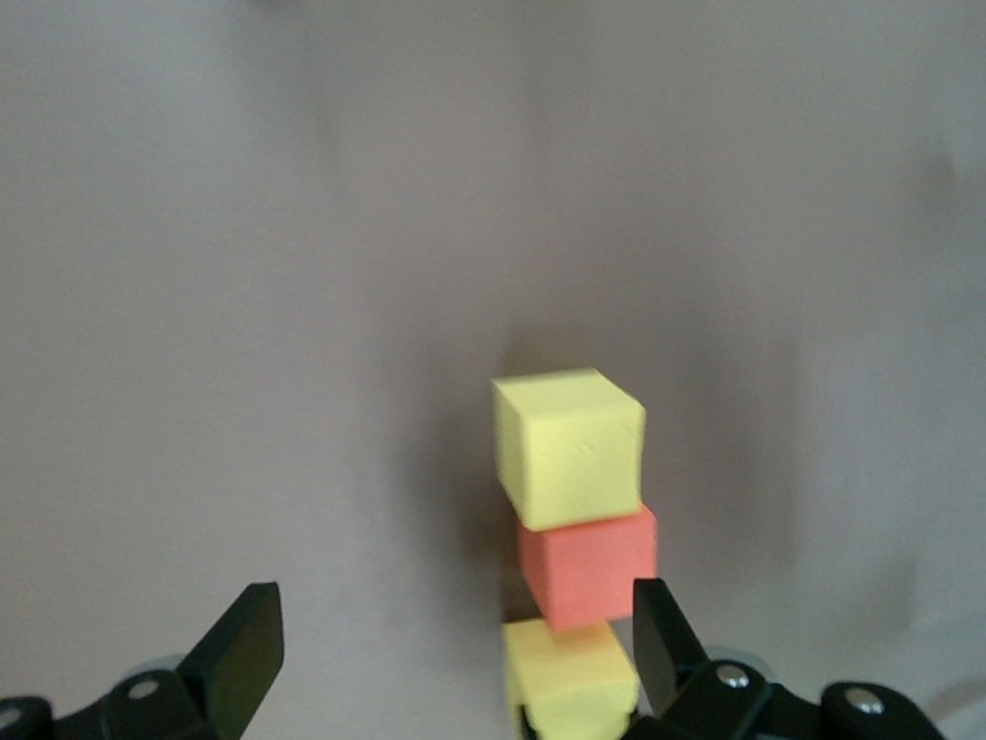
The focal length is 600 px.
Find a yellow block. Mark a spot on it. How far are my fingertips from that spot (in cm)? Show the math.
Where the fingertips would meet: pixel (457, 589), depth ≈ 16.4 cm
Yellow block: pixel (570, 430), depth ≈ 28.1 cm
Forward = object depth - fingertip depth = 28.1 - 16.4 = 11.7 cm
Right of the fingertips ≈ 4.6 cm
Down from the fingertips ≈ -3.2 cm
Straight-line distance = √(forward² + right² + down²) = √(11.7² + 4.6² + (-3.2)²) = 13.0 cm
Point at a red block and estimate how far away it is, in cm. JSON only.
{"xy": [580, 569], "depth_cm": 29.7}
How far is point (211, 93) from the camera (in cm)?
26.5
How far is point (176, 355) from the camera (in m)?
0.291
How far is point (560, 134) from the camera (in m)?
0.305
